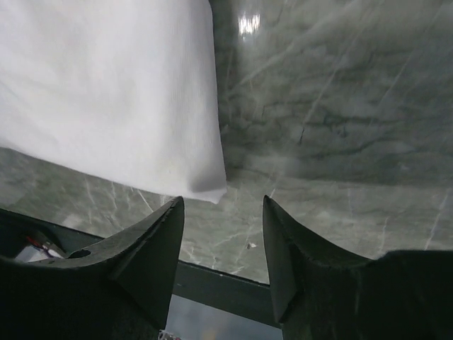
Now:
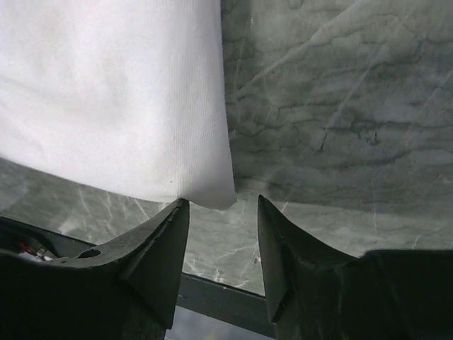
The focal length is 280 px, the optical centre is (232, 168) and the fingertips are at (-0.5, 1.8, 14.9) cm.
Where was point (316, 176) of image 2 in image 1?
[298, 165]
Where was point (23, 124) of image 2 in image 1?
[40, 120]
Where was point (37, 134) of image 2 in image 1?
[52, 130]
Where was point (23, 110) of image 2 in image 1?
[42, 108]
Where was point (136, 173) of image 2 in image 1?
[139, 164]
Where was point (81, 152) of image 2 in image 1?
[91, 146]
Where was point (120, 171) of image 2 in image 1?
[125, 163]
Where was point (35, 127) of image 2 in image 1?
[51, 123]
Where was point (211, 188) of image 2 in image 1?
[205, 178]
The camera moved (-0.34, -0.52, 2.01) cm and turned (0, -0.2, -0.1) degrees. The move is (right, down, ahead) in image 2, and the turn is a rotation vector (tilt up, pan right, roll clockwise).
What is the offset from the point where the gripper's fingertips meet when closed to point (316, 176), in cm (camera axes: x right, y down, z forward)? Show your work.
Match in image 1: (298, 165)
Lens distortion: small
With the camera's turn undone = (298, 165) rotated by (0, 0.2, 0.1) degrees = (299, 165)
Disparity in x = 299 - 316 = -17 px
Pixels from centre = 299 - 232 = 67 px
Depth = (focal length * move right - pixels from centre * move ahead) / disparity = (280 * (-0.34) - 67 * 2.01) / (-17) = (-95.2 - 134.67) / (-17) = -229.87 / (-17) = 13.5 cm
Right of the camera = (x - centre x) * depth / focal length = (316 - 232) * 13.5 / 280 = 4.0 cm
Down from the camera = (y - centre y) * depth / focal length = (176 - 168) * 13.5 / 280 = 0.4 cm
From the fingertips = (right, down, depth) - fingertips = (4.0, 0.4, 13.5) - (-0.5, 1.8, 14.9) = (4.5, -1.4, -1.4) cm
Between the fingers? no
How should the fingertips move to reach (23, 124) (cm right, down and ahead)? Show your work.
Match in image 1: (40, 120)
Lens distortion: small
With the camera's turn undone = (40, 120) rotated by (0, 0.2, 0.1) degrees = (42, 120)
Disparity in x = 42 - 23 = 19 px
Pixels from centre = 42 - 232 = -190 px
Depth = (focal length * move right - pixels from centre * move ahead) / disparity = (280 * (-0.34) - (-190) * 2.01) / 19 = (-95.2 - (-381.9)) / 19 = 286.7 / 19 = 15.1 cm
Right of the camera ≈ -11.5 cm
Down from the camera ≈ -2.4 cm
From the fingertips = (right, down, depth) - fingertips = (-11.5, -2.4, 15.1) - (-0.5, 1.8, 14.9) = (-11.0, -4.2, 0.2) cm
Between the fingers? no
